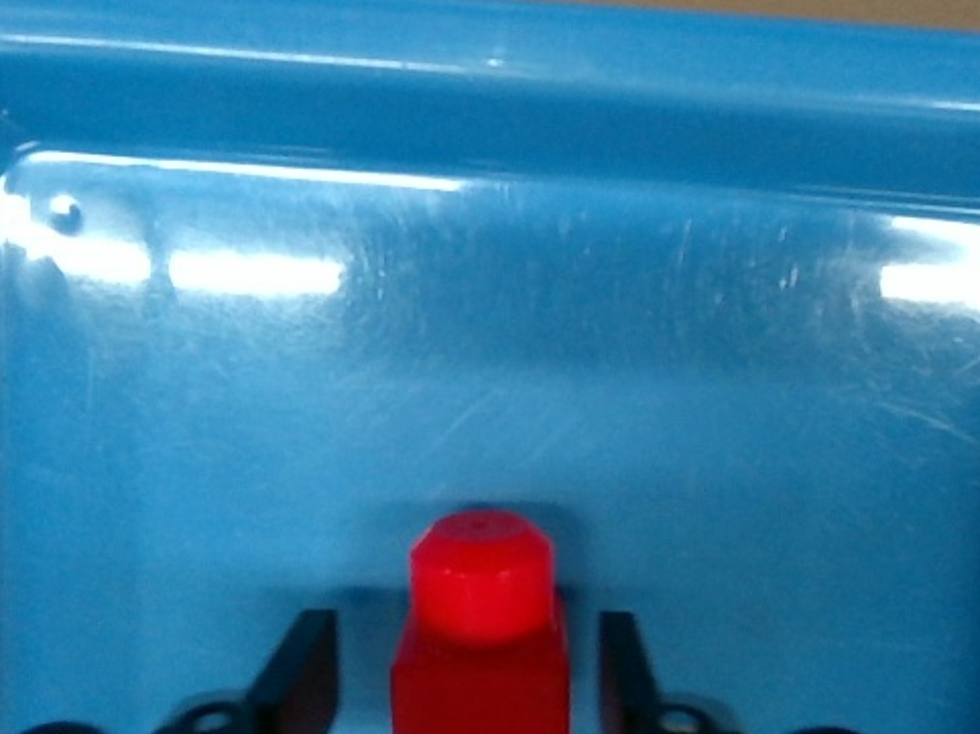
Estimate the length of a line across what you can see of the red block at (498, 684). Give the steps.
Physical size: about 3.1 cm
Opposite edges: (391, 684), (570, 684)
Size in the image = 570 - 391 = 179 px
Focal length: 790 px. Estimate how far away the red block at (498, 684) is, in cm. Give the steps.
Depth = focal length * physical size / size in the image = 790 * 3.1 / 179 = 13.7 cm
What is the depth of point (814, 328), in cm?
15.6
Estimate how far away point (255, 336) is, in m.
0.157
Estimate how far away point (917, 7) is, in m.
0.149
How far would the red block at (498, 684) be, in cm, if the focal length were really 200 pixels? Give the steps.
Depth = focal length * physical size / size in the image = 200 * 3.1 / 179 = 3.5 cm
